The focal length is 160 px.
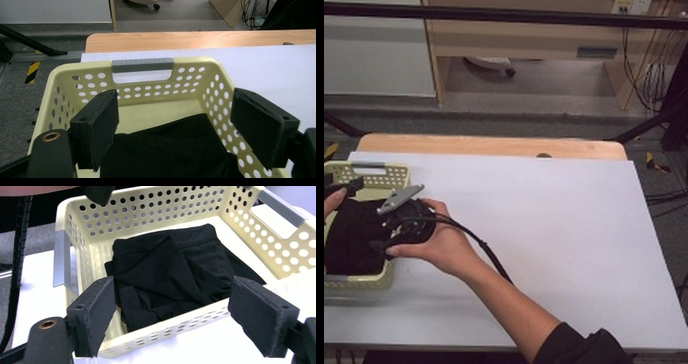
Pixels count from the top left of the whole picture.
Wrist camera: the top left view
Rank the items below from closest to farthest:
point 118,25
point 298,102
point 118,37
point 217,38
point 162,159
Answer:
point 162,159, point 298,102, point 118,37, point 217,38, point 118,25

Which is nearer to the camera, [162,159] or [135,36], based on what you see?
[162,159]

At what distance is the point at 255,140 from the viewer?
80 mm

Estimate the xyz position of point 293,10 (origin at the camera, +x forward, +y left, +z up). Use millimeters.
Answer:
(1166, -985, 571)

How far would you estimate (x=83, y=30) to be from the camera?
4.211 feet

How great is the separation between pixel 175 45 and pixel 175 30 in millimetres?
1157

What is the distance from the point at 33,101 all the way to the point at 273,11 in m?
1.856

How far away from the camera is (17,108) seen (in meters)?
0.870

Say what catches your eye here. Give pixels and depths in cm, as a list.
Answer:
- pale yellow perforated basket (89, 78): 20.1 cm
- folded black cloth (168, 148): 19.5 cm

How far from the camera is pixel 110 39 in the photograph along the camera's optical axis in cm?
38.5

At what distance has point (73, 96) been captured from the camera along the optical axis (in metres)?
0.211

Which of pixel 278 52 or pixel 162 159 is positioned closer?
pixel 162 159

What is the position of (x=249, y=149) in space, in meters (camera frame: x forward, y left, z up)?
(0.174, -0.098, -0.066)

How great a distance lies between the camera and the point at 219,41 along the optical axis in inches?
16.96

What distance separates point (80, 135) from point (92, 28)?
1.435 meters

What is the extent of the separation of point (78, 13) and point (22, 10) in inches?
13.53

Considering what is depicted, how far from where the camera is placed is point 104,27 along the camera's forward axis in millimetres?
1342

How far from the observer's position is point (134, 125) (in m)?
0.238
